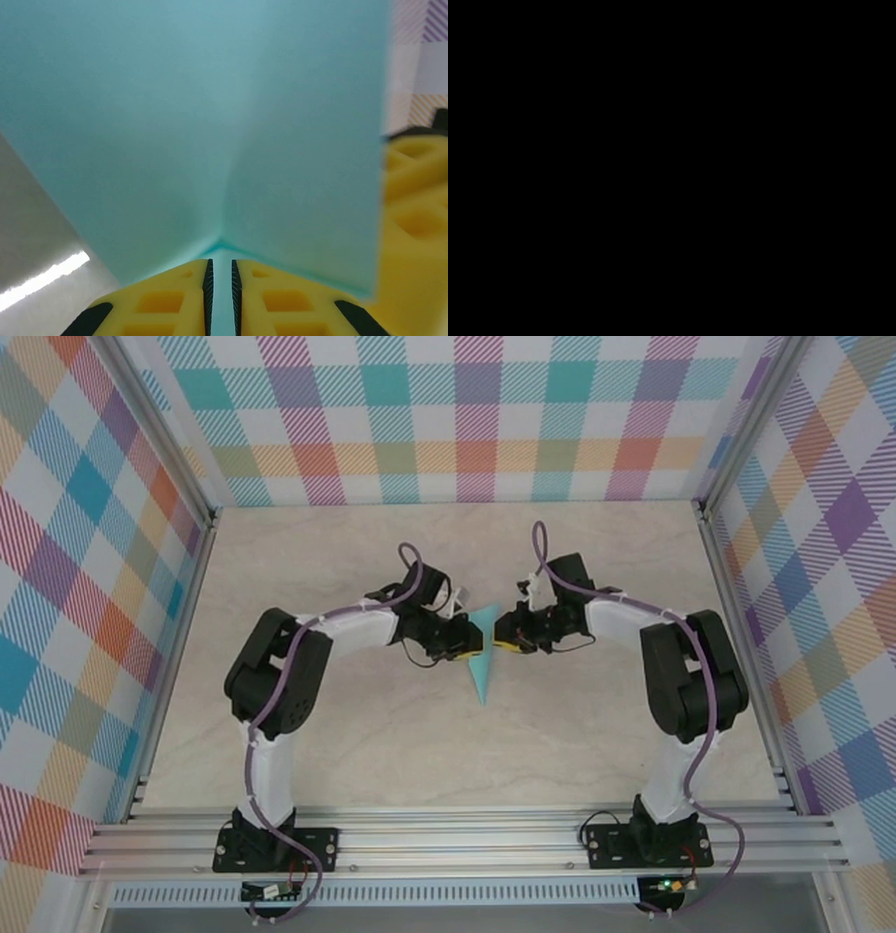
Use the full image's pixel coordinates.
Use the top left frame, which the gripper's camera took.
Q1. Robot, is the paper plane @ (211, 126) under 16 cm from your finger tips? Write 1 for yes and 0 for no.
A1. 1

